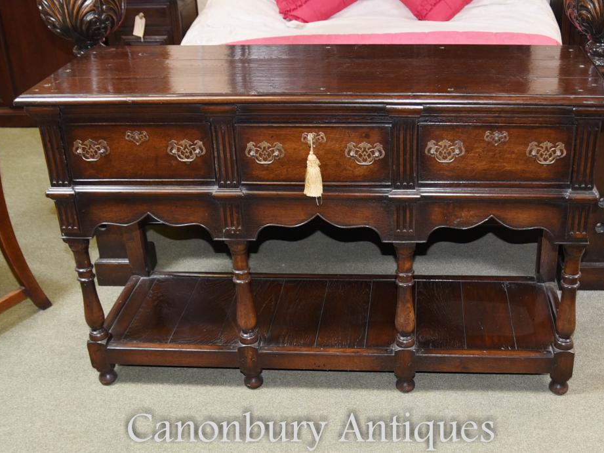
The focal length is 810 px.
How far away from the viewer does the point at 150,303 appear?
2702mm

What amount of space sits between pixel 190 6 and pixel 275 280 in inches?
94.3

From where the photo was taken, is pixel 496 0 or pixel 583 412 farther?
pixel 496 0

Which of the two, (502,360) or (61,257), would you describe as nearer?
(502,360)

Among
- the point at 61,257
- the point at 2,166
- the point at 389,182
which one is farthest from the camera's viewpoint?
the point at 2,166

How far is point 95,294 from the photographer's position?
2.45 m

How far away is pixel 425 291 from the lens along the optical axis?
2684mm

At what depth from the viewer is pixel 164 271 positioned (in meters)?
3.02

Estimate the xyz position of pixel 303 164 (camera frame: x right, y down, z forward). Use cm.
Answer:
(0, -16, 211)

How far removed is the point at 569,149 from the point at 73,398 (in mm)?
1619

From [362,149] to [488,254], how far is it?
1.32m

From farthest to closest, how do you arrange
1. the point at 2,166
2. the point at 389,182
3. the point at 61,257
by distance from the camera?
the point at 2,166, the point at 61,257, the point at 389,182

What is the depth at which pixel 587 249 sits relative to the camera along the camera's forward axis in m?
2.88

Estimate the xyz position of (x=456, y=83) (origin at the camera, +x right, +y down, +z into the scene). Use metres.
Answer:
(0.40, -0.37, 2.08)

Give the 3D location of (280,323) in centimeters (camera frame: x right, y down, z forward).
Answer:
(-7, 31, 254)

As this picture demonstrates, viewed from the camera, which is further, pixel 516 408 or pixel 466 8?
pixel 466 8

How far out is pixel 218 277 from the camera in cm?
281

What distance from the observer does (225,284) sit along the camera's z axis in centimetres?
278

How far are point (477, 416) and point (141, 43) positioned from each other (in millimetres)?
2825

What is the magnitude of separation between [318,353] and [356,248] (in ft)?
3.13

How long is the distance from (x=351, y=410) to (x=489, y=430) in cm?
40

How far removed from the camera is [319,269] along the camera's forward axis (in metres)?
3.17

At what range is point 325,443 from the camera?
88.3 inches
